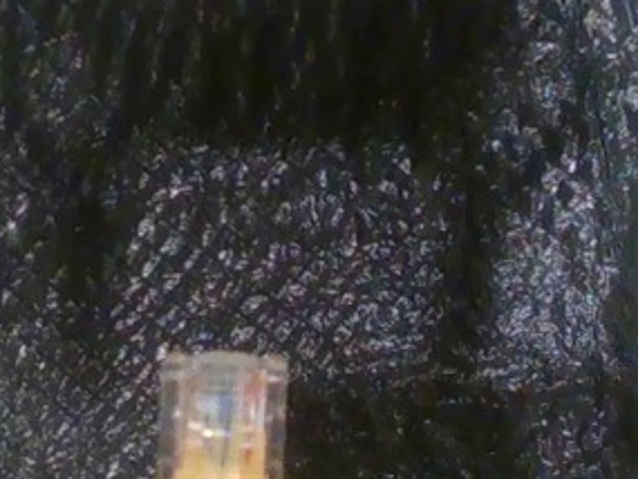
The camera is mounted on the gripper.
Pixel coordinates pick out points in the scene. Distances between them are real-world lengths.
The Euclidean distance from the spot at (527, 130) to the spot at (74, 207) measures 137 mm.
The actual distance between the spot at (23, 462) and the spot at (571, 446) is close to 159 mm.
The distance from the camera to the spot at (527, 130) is 412 mm.
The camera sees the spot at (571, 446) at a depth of 388 mm.
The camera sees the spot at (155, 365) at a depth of 400 mm.
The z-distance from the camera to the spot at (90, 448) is 395 mm.
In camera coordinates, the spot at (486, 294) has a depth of 401 mm.
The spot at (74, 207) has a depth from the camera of 414 mm.
